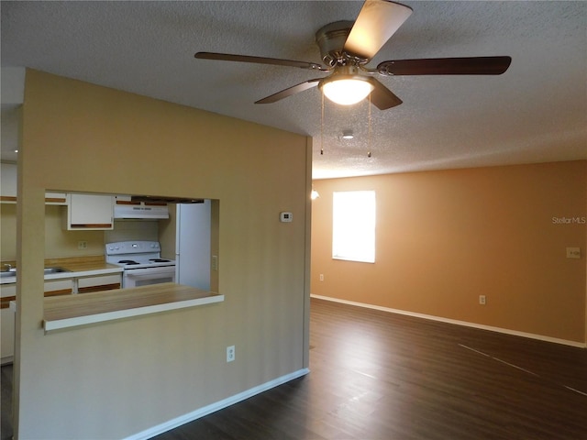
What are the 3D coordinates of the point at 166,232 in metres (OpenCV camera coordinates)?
(-1.87, 0.18, 5.37)

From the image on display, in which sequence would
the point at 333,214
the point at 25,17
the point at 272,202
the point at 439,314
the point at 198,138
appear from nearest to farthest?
1. the point at 25,17
2. the point at 198,138
3. the point at 272,202
4. the point at 439,314
5. the point at 333,214

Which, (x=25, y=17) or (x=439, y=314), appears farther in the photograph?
(x=439, y=314)

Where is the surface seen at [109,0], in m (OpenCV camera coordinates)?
(-0.70, -0.83, 1.39)

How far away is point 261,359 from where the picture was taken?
324 centimetres

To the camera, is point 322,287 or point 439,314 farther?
point 322,287

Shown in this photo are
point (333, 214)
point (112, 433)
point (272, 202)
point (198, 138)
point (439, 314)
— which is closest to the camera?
point (112, 433)

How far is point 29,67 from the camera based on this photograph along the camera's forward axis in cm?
202

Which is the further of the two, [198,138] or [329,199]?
[329,199]

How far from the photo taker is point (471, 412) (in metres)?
2.92

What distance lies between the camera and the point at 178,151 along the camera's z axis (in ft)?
8.83

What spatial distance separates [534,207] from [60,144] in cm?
528

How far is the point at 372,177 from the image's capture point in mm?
6383

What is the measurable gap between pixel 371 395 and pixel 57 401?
2.36 m

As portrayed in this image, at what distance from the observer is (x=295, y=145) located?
353 cm

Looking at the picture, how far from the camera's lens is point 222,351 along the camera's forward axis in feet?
9.67

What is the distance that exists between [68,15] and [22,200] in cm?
107

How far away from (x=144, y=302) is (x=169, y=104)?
4.71ft

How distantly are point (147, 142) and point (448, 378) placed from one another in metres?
3.41

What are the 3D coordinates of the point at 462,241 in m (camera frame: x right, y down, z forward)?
(2.51, 0.32, 5.41)

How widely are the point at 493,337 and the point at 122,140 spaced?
193 inches

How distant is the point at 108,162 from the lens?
2350mm

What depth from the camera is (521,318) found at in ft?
16.1
